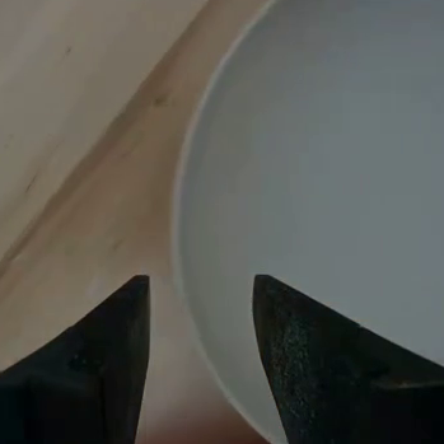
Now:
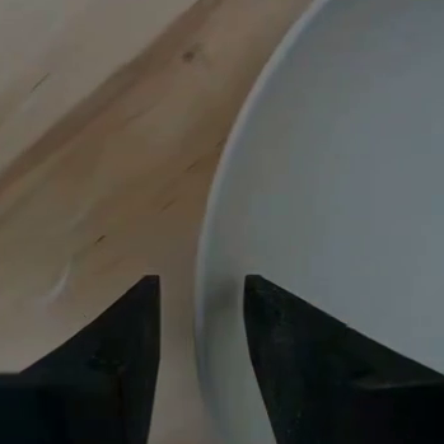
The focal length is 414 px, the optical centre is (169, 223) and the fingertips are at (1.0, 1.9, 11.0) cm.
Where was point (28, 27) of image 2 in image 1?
[45, 104]
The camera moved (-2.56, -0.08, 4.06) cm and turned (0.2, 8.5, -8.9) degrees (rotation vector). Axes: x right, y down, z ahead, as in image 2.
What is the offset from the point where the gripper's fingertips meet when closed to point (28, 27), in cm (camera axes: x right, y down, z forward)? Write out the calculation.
In image 1: (45, 104)
Lens distortion: small
With the camera's turn undone = (45, 104) rotated by (-0.2, -8.5, 8.9) degrees = (-4, 75)
Shift in y = 75 - 27 = 48 px
Pixels from centre = 75 - 223 = -148 px
Depth = (focal length * move down - pixels from centre * move ahead) / shift = (414 * (-0.08) - (-148) * 4.06) / 48 = (-33.12 - (-600.88)) / 48 = 567.76 / 48 = 11.8 cm
Right of the camera = (x - centre x) * depth / focal length = (28 - 169) * 11.8 / 414 = -4.0 cm
Down from the camera = (y - centre y) * depth / focal length = (27 - 223) * 11.8 / 414 = -5.6 cm
Offset = (right, down, depth) - fingertips = (-4.0, -5.6, 11.8) - (1.0, 1.9, 11.0) = (-5.0, -7.5, 0.8) cm
Is that point where the fingertips would close? no
